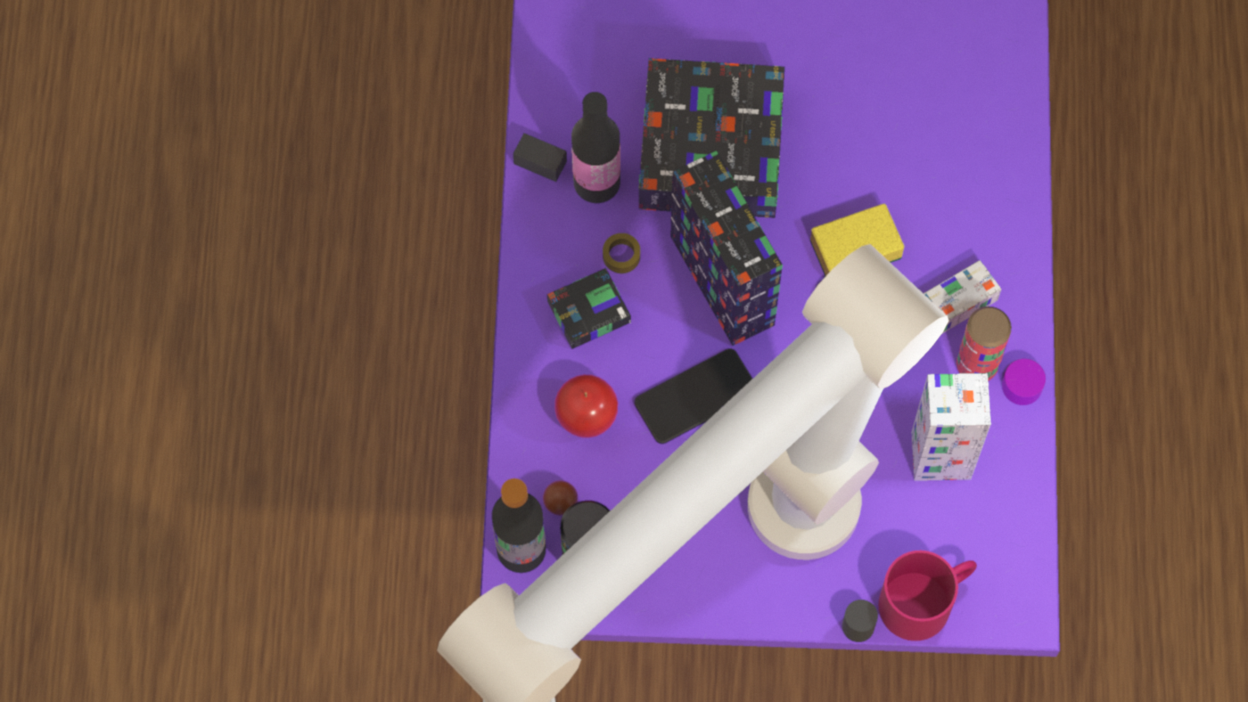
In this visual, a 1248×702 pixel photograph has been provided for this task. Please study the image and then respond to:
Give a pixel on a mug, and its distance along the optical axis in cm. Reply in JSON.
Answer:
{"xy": [920, 593], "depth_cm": 342.3}

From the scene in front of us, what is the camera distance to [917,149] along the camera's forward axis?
3.636 metres

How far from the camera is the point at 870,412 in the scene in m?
3.130

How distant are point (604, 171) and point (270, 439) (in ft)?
3.751

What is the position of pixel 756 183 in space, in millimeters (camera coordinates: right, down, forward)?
(165, -209, 3549)

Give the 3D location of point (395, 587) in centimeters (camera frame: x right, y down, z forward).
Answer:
(-35.2, 36.5, 438.3)

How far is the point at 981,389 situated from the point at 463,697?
1306 mm

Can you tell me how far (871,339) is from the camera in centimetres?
294.4

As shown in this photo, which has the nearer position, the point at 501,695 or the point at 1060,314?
the point at 501,695

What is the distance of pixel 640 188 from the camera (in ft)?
11.639

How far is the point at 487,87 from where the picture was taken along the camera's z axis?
4.685 meters

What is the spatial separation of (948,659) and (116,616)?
1276 millimetres

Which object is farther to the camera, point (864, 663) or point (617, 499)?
point (864, 663)

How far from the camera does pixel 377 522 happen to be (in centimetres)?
442.0

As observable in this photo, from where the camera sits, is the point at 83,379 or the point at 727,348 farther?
the point at 83,379

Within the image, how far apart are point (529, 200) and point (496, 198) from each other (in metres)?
1.008

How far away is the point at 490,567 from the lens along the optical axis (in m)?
3.440

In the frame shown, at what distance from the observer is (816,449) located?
10.467 feet
